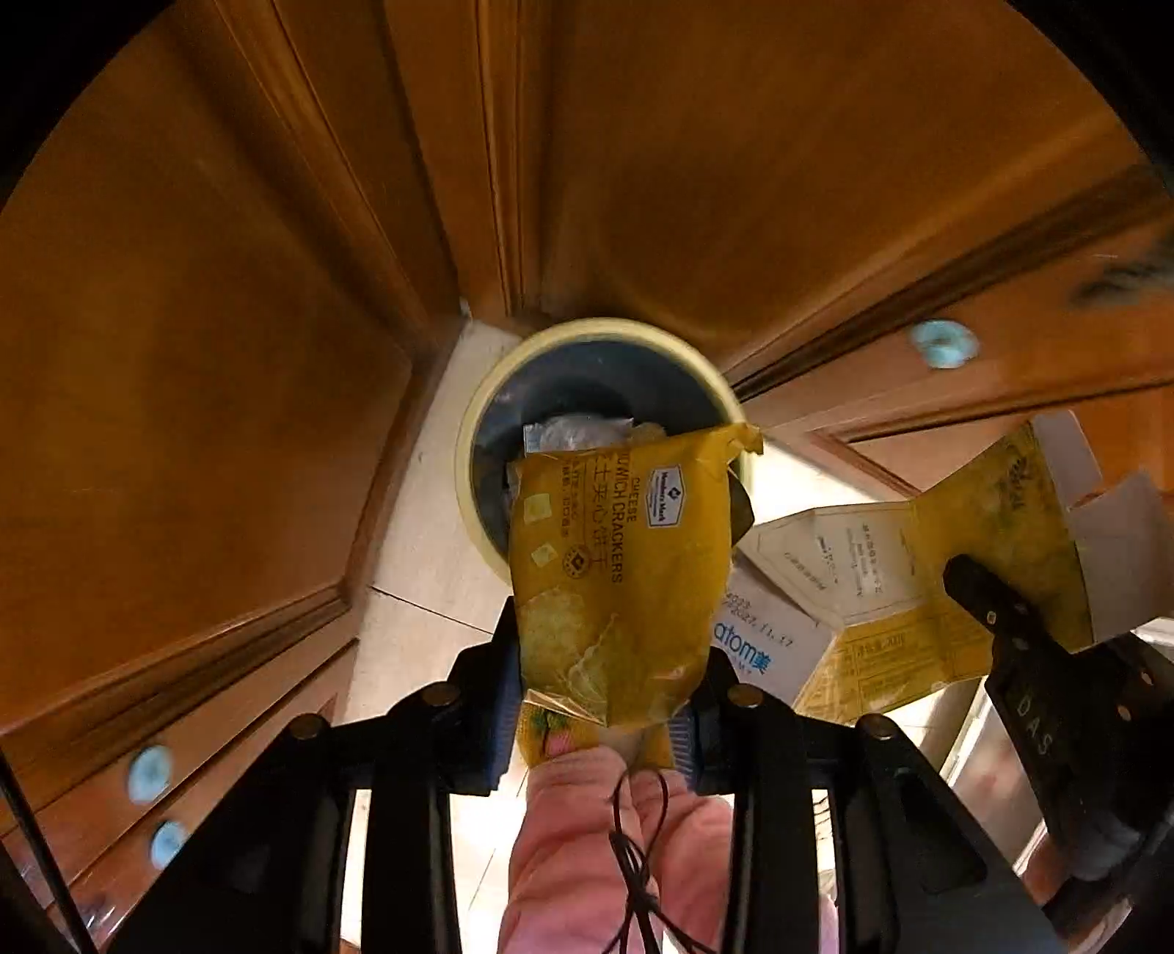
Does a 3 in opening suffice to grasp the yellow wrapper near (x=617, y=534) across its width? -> yes
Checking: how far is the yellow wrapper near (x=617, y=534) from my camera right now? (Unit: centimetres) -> 9.3 cm
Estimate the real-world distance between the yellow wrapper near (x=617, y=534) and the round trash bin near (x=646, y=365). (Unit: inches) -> 12.4 in
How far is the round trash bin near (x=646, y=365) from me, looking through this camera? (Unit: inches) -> 14.9 in
